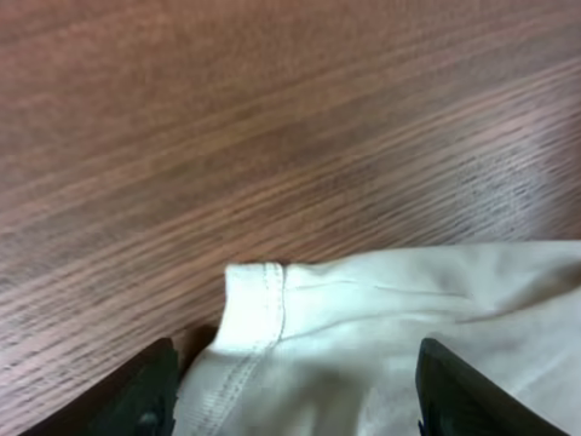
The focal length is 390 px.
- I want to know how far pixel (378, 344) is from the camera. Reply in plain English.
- Looking through the camera, pixel (378, 344) is about 11.1 cm away.
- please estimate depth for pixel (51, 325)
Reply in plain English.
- The photo places pixel (51, 325) at a depth of 10.2 cm.
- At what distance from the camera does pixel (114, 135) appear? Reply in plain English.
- The photo places pixel (114, 135) at a depth of 11.3 cm.
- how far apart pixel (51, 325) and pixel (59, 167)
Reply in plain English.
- Measured in 3D, the distance from pixel (51, 325) to pixel (59, 167) is 4.2 cm.
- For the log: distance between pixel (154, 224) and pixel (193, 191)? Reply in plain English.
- The straight-line distance between pixel (154, 224) and pixel (193, 191) is 1.4 cm.
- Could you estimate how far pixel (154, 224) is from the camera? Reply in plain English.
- The camera's distance to pixel (154, 224) comes out to 11.0 cm.
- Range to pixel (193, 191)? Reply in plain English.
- Pixel (193, 191) sits 11.4 cm from the camera.
